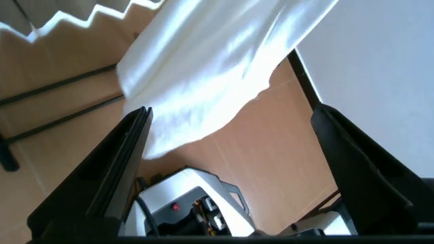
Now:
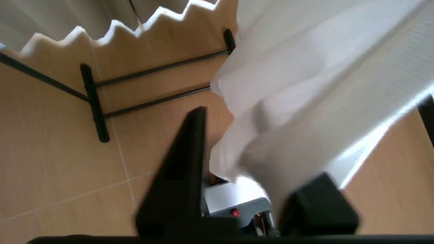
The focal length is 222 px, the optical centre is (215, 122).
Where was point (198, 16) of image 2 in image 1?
[106, 23]
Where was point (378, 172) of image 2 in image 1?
[285, 145]
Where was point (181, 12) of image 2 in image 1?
[86, 19]
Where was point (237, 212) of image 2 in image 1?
[176, 206]
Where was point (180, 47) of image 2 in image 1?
[91, 55]
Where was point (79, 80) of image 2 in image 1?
out of view
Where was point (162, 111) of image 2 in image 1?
[81, 125]
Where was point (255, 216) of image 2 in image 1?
[194, 205]
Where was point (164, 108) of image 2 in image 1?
[83, 121]
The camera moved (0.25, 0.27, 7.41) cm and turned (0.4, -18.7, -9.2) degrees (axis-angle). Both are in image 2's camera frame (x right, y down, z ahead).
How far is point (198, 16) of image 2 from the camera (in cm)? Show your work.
Match in image 1: (106, 23)
Lens distortion: small
Without the rotation = (106, 23) rotated by (-0.4, 18.7, 9.2) degrees = (201, 24)
Shift in y = 24 − 16 = 8 px, too small to triangulate
Estimated depth ≈ 120.0 cm
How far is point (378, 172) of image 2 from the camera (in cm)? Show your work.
Match in image 1: (285, 145)
Lens distortion: small
Without the rotation = (285, 145) rotated by (-0.4, 18.7, 9.2) degrees = (371, 170)
Shift in x = 371 − 378 = -7 px, too small to triangulate
Estimated depth ≈ 121.7 cm
